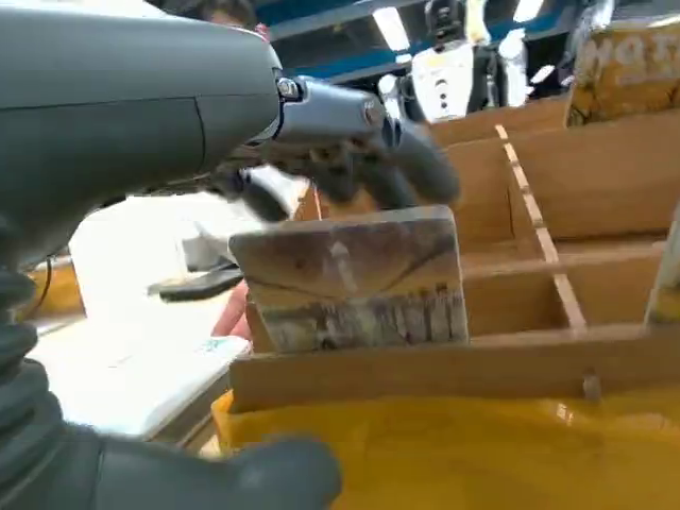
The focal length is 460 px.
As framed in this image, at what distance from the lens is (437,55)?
201.7 centimetres

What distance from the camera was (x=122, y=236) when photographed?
632 millimetres

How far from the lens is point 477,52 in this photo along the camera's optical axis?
1.990 meters

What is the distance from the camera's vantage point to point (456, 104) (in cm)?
201.8

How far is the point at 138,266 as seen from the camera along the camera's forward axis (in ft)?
2.149

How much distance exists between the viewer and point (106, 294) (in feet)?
1.951

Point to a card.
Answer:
(352, 278)

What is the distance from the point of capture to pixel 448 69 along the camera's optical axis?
200.0 cm

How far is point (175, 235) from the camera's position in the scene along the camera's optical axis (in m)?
0.740

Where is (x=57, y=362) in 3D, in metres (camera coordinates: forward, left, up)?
(0.399, 0.247, -0.095)
